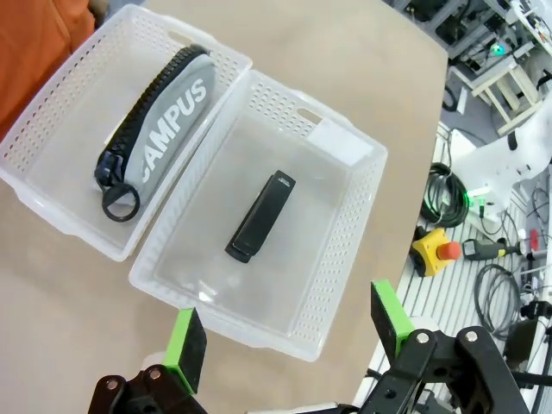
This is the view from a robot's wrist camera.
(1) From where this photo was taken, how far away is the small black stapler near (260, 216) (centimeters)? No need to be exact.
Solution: The depth is 35 centimeters.
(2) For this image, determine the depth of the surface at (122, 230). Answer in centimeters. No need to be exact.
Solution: About 35 centimeters from the camera.
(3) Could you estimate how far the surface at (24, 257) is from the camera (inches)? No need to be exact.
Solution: About 12 inches.
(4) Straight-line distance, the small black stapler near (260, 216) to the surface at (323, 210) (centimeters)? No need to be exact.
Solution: ~11 centimeters
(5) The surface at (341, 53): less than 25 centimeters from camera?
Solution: No.
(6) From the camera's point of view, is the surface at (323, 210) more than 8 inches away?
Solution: Yes.
